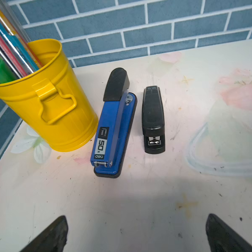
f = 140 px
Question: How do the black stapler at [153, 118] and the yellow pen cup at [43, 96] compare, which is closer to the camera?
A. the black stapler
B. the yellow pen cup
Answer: B

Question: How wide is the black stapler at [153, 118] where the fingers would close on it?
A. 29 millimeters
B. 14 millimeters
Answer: A

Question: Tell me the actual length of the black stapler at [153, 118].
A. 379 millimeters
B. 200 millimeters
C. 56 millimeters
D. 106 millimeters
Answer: D

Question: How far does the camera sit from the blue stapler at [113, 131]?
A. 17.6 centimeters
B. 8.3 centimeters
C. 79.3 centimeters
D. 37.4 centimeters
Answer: A

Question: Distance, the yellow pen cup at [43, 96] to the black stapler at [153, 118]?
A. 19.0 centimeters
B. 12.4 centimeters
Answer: B

